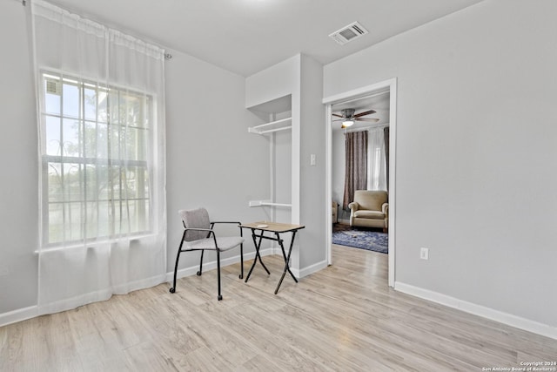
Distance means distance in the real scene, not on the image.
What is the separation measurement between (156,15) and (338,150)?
5710 millimetres

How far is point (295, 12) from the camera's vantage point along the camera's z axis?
2295 millimetres

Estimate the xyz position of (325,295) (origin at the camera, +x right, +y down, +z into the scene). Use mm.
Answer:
(459, 1081, 2500)

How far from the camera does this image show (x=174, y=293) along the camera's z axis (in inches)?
100

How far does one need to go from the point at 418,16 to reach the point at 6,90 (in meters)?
3.52

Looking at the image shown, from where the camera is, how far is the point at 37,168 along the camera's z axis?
6.87 ft

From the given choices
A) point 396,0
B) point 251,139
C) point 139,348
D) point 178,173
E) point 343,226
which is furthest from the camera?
point 343,226

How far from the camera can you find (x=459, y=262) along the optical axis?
88.6 inches

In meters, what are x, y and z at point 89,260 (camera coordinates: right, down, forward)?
(-1.73, 0.69, 2.32)

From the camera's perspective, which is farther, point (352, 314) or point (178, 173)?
point (178, 173)

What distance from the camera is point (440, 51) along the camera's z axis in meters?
2.35

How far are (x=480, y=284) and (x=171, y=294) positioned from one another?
2804 millimetres

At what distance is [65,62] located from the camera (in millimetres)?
2184

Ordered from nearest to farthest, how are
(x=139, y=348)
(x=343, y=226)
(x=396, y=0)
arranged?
(x=139, y=348) < (x=396, y=0) < (x=343, y=226)

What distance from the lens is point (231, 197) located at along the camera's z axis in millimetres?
3504

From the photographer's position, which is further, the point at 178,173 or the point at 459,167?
the point at 178,173

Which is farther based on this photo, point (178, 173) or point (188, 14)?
point (178, 173)

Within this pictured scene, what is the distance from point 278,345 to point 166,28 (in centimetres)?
298

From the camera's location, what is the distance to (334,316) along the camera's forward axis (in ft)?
6.89

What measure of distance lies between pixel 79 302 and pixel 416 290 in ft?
10.2

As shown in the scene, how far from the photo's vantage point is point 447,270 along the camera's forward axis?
7.58ft

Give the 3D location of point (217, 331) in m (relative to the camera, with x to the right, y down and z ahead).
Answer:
(-0.46, 1.08, 1.89)

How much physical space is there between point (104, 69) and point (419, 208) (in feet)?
10.8
